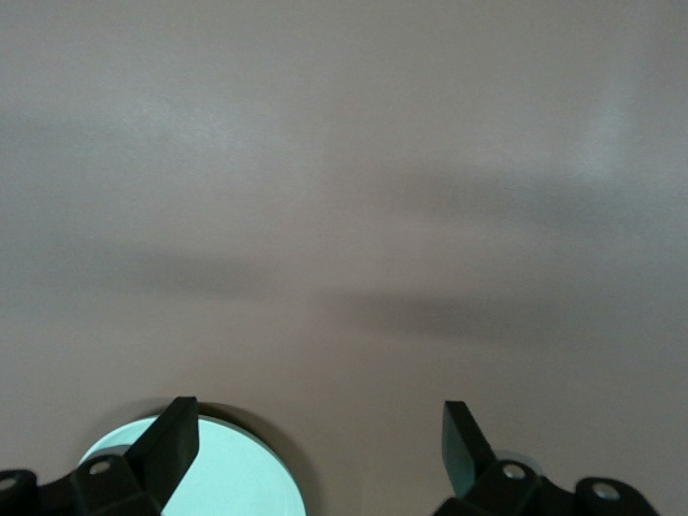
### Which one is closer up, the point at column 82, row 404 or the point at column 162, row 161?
the point at column 162, row 161

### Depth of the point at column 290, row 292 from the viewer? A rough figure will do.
about 0.32 m

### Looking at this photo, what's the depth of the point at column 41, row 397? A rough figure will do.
about 0.35 m

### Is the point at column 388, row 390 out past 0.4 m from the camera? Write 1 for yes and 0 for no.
0

